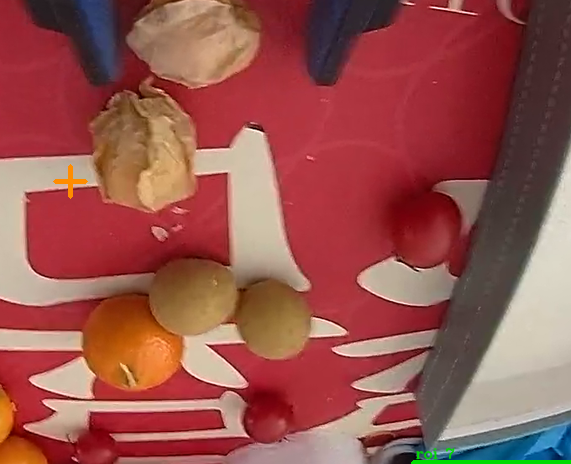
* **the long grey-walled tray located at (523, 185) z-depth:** 14.2 cm
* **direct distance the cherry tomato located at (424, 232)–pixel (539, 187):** 3.8 cm
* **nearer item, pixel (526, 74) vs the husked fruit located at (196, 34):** The husked fruit located at (196, 34)
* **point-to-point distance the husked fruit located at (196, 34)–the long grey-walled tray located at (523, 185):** 10.2 cm
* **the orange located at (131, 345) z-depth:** 15.8 cm
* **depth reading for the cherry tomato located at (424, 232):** 15.4 cm
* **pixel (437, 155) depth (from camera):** 15.6 cm
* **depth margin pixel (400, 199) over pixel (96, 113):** 3.4 cm
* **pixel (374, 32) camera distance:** 12.8 cm
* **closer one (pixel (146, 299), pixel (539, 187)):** Pixel (539, 187)
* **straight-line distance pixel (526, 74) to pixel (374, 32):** 4.6 cm
